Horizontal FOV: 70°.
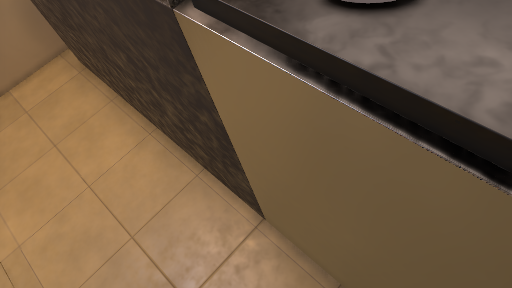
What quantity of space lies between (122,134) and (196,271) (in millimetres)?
735

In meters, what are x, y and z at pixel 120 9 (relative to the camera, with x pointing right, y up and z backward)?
(-0.279, 0.277, -0.748)

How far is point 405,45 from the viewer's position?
1.225ft

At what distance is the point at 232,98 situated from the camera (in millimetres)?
641

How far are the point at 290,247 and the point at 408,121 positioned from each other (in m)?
0.917

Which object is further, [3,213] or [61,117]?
[61,117]

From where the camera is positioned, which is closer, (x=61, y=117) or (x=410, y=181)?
(x=410, y=181)

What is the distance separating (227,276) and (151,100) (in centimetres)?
63.9

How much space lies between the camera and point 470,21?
1.229 ft

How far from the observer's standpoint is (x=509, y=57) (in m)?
0.341

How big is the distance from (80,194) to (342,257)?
1114mm

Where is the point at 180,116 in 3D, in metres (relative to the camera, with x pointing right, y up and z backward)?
(-0.223, 0.081, -1.072)

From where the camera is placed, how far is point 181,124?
3.765 ft

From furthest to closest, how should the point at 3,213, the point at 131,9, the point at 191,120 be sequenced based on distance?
the point at 3,213
the point at 191,120
the point at 131,9

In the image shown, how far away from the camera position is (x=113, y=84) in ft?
5.355

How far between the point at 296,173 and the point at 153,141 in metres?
1.032

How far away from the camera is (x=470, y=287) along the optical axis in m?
0.492

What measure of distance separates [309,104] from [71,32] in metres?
1.329

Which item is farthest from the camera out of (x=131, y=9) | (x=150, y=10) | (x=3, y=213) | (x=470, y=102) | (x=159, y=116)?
(x=3, y=213)

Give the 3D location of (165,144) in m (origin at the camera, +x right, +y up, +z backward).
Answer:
(-0.385, -0.002, -1.548)

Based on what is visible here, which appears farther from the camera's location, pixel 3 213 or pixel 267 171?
pixel 3 213

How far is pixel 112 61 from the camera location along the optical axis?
4.068 feet

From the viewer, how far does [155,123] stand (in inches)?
60.90
